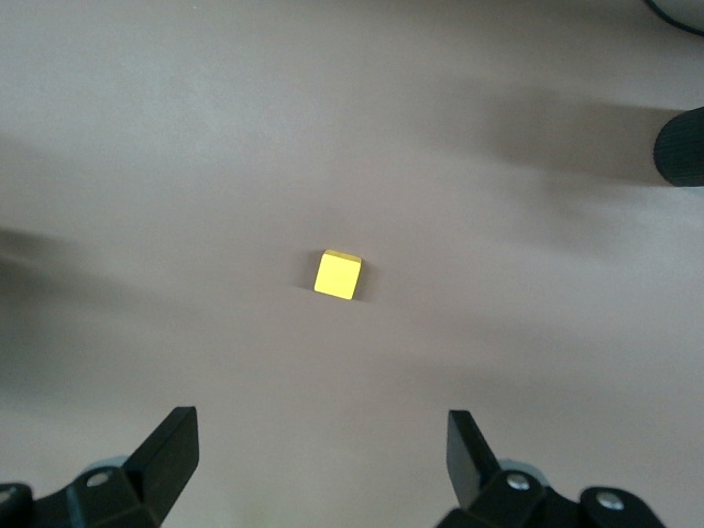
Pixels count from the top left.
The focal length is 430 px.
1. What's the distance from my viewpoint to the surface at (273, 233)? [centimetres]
Around 58.3 cm.
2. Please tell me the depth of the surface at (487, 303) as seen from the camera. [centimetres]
Around 58.8 cm.
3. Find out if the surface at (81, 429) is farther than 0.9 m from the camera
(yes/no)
No
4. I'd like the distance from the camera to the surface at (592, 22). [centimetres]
The depth is 52.4 cm.
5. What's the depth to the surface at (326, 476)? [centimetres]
64.1 cm or so.
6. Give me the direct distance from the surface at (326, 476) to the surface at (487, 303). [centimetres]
I get 35.6 cm.
